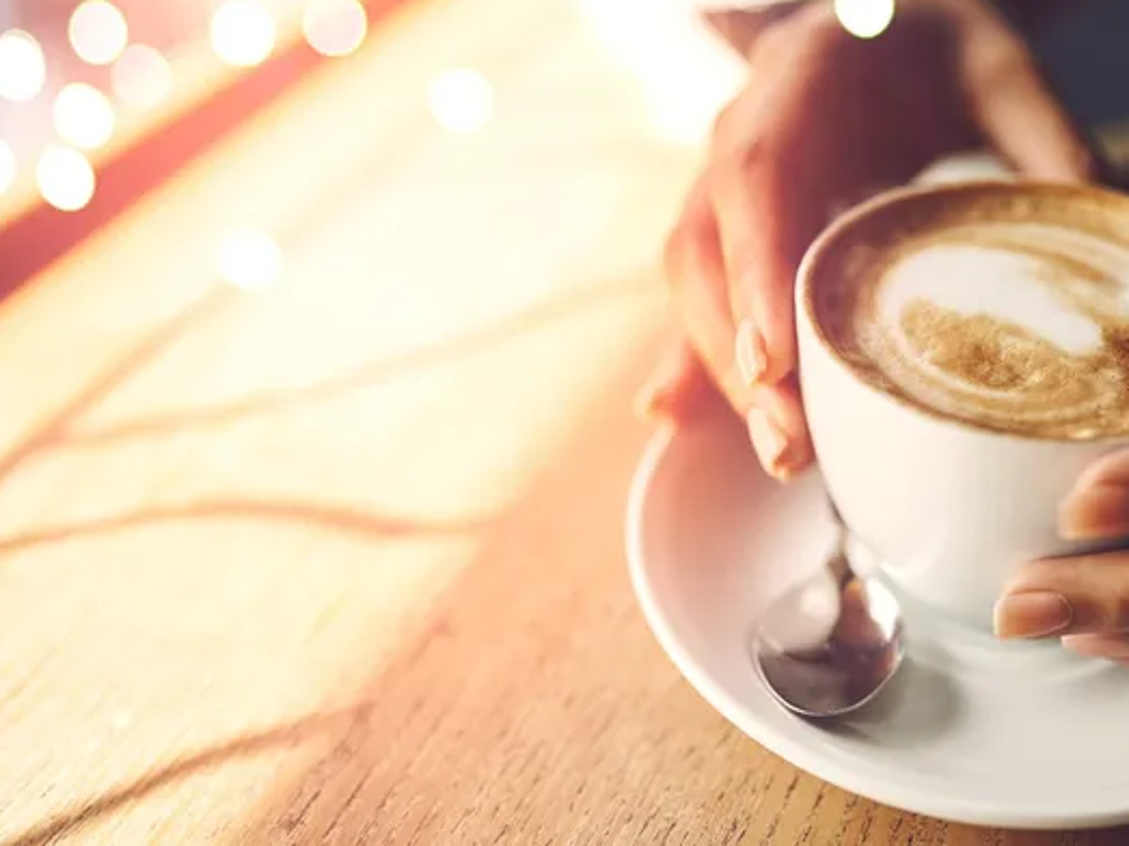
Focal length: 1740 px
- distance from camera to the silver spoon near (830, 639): 13.9 inches
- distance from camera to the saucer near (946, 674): 14.0 inches
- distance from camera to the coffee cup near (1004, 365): 14.1 inches
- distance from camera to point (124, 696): 13.7 inches
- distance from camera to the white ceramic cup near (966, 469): 13.0 inches
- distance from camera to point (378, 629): 14.4 inches
